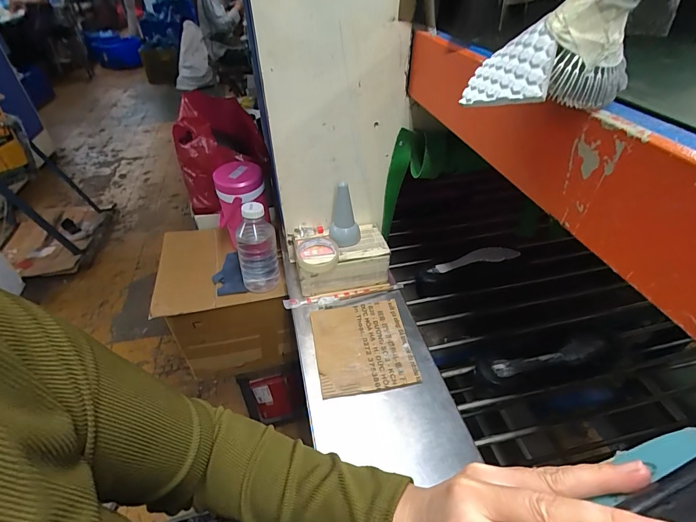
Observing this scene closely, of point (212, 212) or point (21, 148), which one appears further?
point (21, 148)

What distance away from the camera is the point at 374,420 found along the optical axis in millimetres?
579

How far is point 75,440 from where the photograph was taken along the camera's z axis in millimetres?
176

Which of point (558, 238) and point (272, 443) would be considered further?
point (558, 238)

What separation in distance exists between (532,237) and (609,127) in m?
0.797

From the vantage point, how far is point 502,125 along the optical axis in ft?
1.806

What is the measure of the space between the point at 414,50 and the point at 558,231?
2.165 feet

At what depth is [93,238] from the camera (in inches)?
92.66

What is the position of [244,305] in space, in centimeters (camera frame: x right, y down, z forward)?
(-25.7, 11.0, 89.4)

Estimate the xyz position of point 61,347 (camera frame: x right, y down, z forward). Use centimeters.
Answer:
(-14.4, 4.4, 18.1)

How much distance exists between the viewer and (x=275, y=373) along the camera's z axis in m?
1.174

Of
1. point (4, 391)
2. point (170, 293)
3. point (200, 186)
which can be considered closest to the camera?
point (4, 391)

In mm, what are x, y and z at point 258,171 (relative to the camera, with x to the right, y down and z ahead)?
(-231, -231, 928)

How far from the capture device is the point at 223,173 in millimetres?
913

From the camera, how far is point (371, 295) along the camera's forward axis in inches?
31.11

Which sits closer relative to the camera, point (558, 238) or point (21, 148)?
point (558, 238)

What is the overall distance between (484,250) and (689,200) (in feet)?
2.090

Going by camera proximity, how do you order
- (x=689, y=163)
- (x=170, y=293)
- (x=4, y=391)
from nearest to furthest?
(x=4, y=391)
(x=689, y=163)
(x=170, y=293)

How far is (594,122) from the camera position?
0.971 feet

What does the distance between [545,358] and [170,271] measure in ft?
3.091

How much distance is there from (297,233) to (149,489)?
0.604m

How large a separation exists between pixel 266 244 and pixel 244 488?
63.2 centimetres

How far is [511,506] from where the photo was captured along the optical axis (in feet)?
0.594
